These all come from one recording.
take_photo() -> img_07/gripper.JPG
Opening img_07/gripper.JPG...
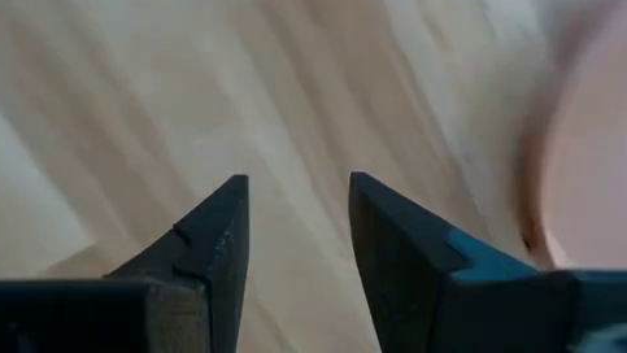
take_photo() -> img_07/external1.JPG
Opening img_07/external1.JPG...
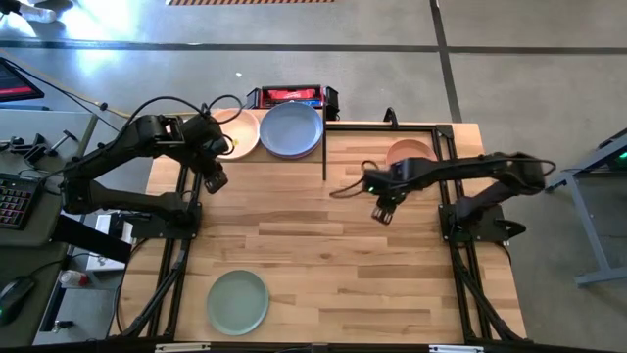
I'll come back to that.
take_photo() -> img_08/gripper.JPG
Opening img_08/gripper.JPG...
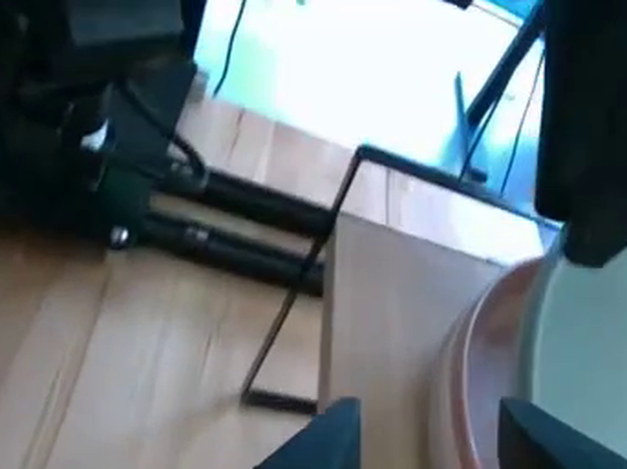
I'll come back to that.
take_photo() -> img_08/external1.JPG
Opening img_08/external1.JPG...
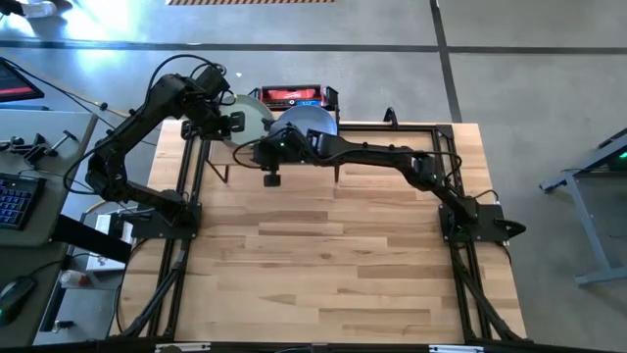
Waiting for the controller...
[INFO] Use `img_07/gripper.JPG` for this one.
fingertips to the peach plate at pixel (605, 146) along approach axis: 87 mm
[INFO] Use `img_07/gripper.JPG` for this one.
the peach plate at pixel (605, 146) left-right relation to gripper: right
